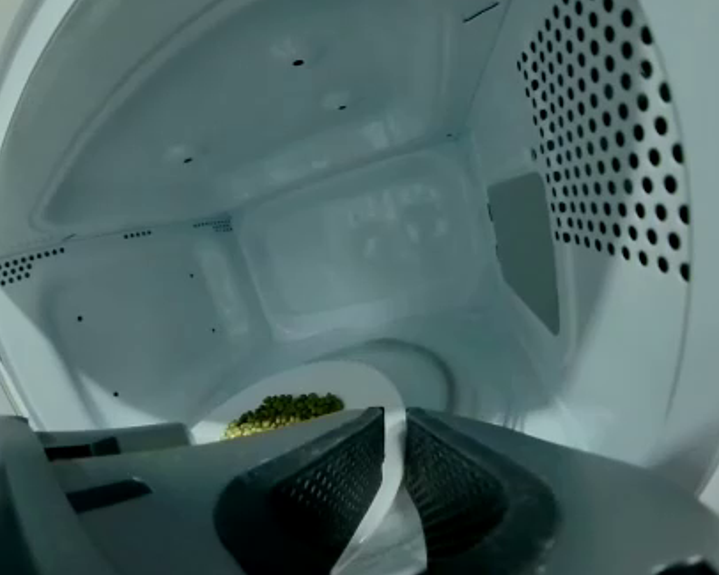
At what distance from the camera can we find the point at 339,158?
237 millimetres

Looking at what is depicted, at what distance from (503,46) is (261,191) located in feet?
0.857

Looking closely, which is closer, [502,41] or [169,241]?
[502,41]

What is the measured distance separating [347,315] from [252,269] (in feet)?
0.450

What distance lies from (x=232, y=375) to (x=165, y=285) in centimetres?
11.6

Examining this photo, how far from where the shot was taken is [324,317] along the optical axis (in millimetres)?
332

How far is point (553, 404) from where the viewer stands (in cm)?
10.9

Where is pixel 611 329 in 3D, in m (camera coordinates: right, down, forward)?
(0.067, 0.013, 0.053)

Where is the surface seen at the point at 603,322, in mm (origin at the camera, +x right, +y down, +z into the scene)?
(68, 11, 57)

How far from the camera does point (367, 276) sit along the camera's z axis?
0.988 feet

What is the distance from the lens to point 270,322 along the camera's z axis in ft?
1.152

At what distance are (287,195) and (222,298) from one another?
0.143 meters

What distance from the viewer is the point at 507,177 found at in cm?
11.7

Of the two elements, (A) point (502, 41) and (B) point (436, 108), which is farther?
(B) point (436, 108)

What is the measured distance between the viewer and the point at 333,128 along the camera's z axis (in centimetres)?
18.7

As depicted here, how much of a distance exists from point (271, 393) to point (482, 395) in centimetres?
13.2

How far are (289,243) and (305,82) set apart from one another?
209 millimetres

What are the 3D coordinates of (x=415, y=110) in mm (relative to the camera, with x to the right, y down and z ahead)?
(37, -125, 164)

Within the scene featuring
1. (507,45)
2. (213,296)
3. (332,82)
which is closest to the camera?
(507,45)

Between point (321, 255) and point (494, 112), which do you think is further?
point (321, 255)

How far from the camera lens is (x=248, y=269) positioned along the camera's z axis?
33.7 cm

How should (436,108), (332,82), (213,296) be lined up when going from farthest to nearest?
(213,296) > (436,108) > (332,82)

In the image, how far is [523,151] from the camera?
0.285 feet
